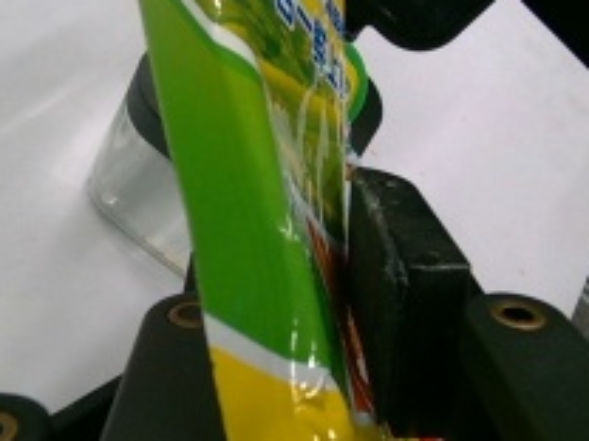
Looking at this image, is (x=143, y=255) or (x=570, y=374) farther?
(x=143, y=255)

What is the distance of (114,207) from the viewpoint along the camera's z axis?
23.6 centimetres

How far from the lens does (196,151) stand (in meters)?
0.060

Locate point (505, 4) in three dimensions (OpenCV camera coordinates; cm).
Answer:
(14.5, -14.9, 43.1)

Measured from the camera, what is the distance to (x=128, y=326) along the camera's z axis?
23.2 centimetres

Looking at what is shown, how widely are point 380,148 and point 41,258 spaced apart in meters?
0.182

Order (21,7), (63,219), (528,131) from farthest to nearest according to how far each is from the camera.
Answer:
(528,131) > (21,7) > (63,219)

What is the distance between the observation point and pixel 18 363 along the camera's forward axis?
209mm

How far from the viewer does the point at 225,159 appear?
0.199ft

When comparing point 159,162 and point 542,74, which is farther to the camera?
point 542,74

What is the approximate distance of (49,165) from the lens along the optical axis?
23.9 cm

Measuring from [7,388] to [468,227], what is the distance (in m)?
0.241

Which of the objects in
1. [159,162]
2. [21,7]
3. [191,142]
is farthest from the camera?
[21,7]

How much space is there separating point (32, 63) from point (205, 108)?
22.3cm

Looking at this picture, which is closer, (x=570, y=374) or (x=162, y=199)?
(x=570, y=374)

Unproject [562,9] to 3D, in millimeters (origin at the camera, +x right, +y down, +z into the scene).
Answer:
(497, -394, 1170)

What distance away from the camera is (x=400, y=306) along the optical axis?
78mm

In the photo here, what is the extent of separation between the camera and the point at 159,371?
6.7 cm

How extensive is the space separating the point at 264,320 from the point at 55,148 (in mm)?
207

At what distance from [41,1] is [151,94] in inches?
4.92

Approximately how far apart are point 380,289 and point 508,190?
0.304 metres

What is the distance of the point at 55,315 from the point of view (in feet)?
0.724

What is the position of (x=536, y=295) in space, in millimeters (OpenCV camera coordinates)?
(132, 41, 345)
